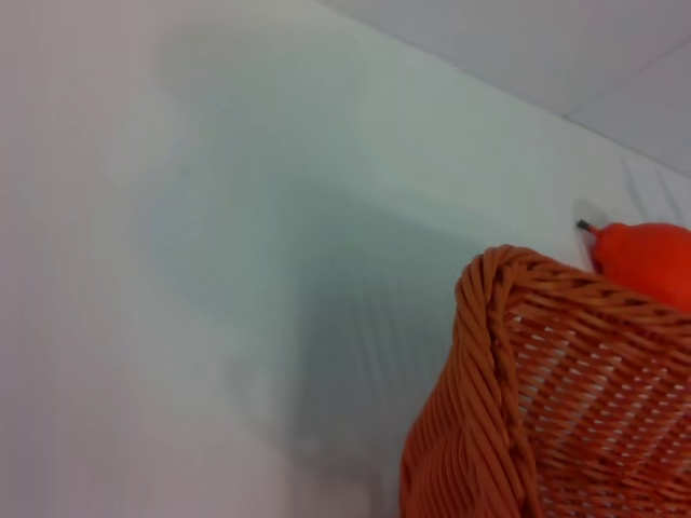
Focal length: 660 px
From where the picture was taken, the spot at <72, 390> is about 9 in away.
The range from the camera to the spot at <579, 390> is 12 in.
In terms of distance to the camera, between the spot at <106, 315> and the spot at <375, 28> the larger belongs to the spot at <375, 28>.
